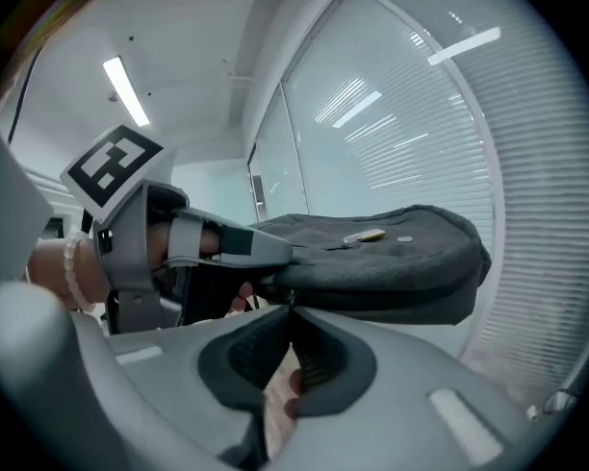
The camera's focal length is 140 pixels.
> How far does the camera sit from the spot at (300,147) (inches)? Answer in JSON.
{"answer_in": 42.7}
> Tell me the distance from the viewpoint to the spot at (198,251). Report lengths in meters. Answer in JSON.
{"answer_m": 0.088}
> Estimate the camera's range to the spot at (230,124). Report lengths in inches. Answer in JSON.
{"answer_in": 108.4}
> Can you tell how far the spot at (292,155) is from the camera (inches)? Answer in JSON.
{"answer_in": 48.2}
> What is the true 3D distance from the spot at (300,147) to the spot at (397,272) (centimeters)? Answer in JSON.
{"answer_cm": 124.9}
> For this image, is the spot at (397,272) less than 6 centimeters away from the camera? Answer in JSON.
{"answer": false}
